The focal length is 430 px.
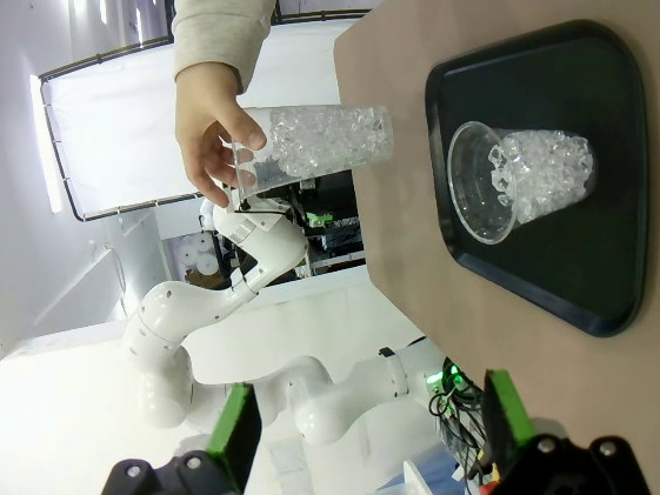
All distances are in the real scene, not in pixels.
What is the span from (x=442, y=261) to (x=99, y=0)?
4570 millimetres

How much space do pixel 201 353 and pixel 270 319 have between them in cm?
25.6

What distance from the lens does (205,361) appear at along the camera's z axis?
1338mm

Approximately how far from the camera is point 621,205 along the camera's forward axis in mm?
300

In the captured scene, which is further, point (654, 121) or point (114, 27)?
point (114, 27)

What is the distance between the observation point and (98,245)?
329.4 cm

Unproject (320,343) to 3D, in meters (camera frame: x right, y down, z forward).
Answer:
(-0.031, 0.319, 1.396)

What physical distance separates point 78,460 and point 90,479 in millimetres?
95

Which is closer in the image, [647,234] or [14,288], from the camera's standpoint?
[647,234]

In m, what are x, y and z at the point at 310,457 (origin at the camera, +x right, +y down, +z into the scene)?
(-0.067, 0.703, 1.317)

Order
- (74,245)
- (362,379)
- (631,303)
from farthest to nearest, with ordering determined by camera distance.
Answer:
1. (74,245)
2. (362,379)
3. (631,303)

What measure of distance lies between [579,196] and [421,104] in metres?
0.410

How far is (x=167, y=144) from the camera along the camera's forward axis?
2114 millimetres

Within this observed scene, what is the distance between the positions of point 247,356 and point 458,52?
3.738ft

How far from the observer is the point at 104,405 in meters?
1.274

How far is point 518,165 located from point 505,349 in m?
0.382

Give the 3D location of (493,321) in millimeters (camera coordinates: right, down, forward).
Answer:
(246, 111, 608)

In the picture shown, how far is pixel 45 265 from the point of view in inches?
99.99

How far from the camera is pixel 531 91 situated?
38.4 centimetres

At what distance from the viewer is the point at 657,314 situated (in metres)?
0.279

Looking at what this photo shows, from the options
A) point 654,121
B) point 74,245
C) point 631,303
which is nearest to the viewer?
point 654,121

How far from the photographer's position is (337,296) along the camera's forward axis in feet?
4.494
